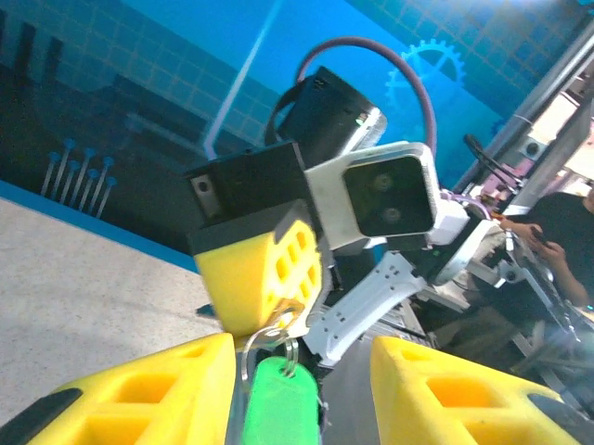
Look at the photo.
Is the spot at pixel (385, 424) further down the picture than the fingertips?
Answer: yes
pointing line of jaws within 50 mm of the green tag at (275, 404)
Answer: yes
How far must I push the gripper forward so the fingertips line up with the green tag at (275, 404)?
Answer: 0.3 in
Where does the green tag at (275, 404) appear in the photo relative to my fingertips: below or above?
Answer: below
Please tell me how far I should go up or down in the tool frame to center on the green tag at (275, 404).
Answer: 1.2 in down
